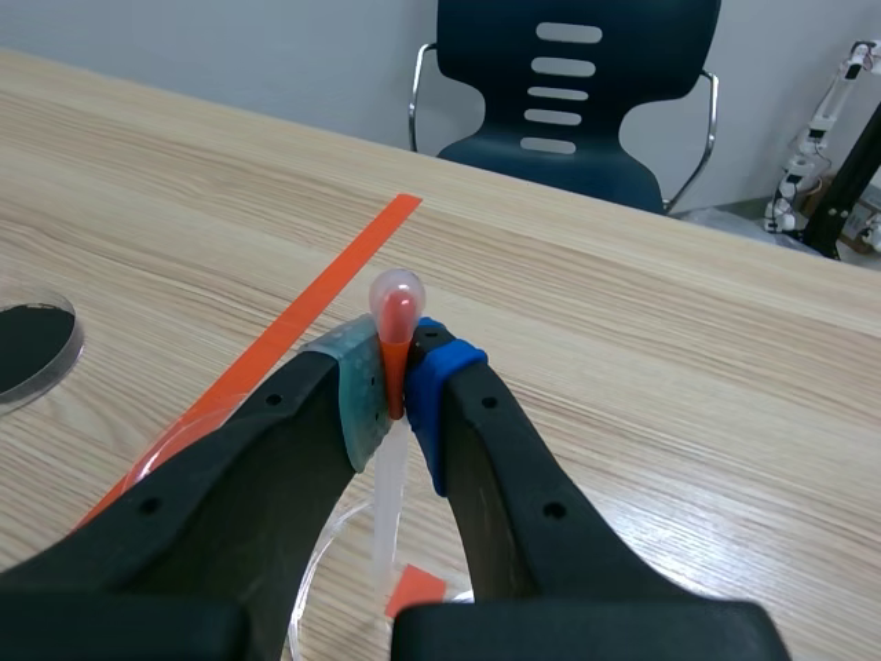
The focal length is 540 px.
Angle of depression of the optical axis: 46°
